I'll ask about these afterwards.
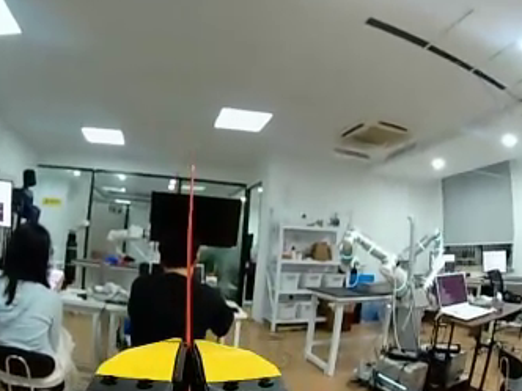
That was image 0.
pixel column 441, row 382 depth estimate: 6 ft
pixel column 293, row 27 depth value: 7 ft
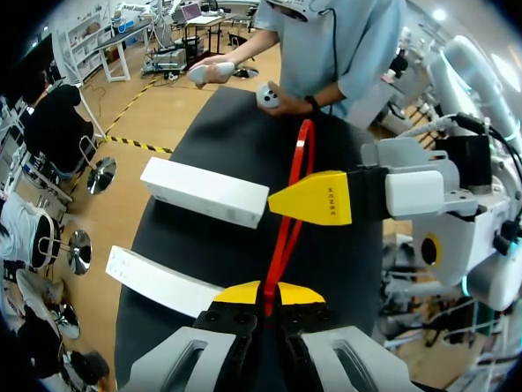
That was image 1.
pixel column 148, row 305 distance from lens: 1 ft
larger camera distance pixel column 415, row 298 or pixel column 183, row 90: pixel column 183, row 90
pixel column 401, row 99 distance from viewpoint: 6 ft
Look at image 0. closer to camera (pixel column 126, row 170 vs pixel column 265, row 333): pixel column 265, row 333
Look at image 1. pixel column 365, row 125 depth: 5 ft
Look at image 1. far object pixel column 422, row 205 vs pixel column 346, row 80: pixel column 346, row 80
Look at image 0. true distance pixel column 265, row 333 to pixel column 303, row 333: 2 ft
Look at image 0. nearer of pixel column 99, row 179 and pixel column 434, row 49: pixel column 434, row 49
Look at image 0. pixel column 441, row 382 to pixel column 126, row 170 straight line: 16 ft
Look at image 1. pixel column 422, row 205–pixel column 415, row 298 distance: 5 ft
